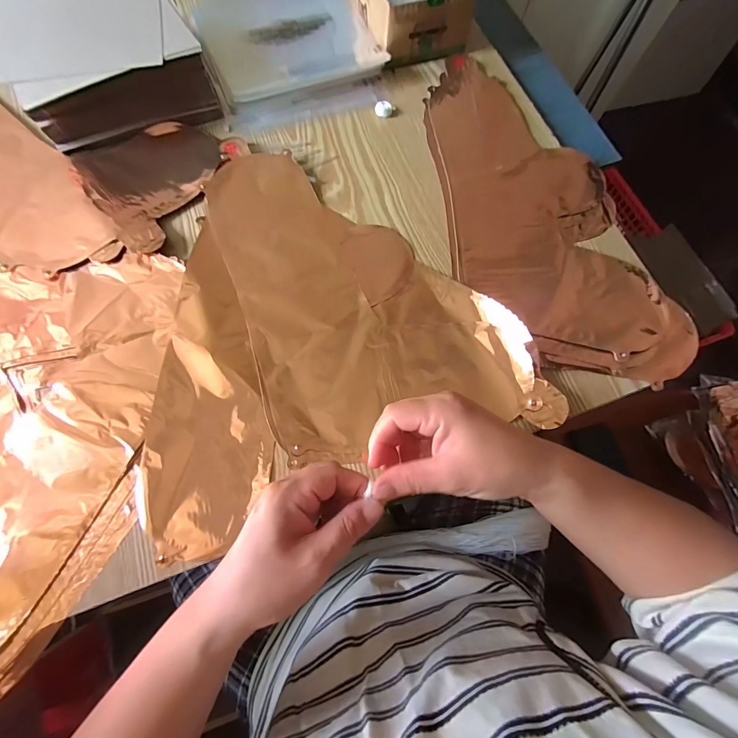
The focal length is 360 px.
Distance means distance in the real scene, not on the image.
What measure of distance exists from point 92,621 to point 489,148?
3.388 ft

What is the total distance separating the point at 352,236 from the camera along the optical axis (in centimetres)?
42.2

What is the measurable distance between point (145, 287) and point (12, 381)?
0.509ft

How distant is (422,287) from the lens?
0.405 metres

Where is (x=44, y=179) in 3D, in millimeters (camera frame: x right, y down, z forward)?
(-384, -225, 432)

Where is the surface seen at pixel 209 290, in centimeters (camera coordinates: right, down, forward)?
(-17.2, -8.4, 39.2)

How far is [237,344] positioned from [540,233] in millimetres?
372

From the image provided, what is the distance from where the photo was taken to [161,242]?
1.324ft

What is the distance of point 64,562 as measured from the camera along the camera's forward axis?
31.3 cm

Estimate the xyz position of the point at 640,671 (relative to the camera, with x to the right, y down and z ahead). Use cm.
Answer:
(18.1, 20.2, 24.3)

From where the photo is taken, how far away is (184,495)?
0.333 m

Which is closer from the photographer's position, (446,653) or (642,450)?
(446,653)

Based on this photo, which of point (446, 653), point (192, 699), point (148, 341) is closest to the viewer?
point (192, 699)

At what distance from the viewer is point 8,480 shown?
12.97 inches

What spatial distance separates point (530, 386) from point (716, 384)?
1.735 feet

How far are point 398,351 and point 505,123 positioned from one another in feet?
1.180

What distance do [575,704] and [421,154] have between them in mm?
539

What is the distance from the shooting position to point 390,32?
1.550 feet

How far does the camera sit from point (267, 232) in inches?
16.54

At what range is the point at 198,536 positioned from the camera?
0.324 m

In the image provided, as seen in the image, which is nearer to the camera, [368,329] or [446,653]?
[446,653]

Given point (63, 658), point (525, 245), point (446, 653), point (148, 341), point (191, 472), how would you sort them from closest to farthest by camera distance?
point (446, 653) < point (191, 472) < point (148, 341) < point (525, 245) < point (63, 658)

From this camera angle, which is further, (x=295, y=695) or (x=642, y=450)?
(x=642, y=450)
